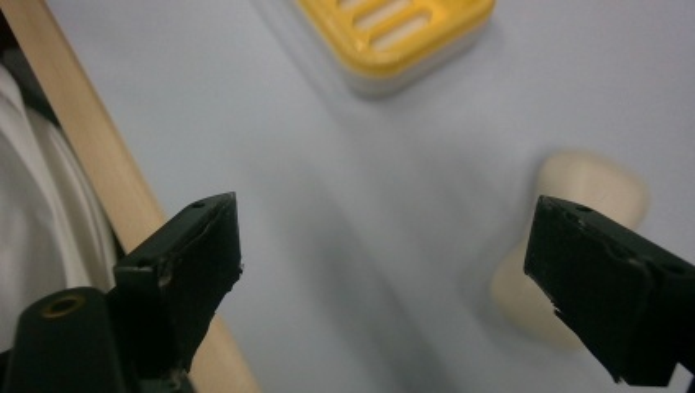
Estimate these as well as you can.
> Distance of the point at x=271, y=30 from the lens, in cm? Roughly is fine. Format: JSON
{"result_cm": 22}
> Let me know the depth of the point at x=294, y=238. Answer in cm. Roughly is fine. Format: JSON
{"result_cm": 19}
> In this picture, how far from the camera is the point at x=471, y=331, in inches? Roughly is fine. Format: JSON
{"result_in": 7}
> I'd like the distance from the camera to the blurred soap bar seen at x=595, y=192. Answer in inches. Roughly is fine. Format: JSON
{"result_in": 7}
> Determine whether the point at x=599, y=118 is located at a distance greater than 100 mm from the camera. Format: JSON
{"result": true}
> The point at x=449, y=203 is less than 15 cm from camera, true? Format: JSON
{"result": false}
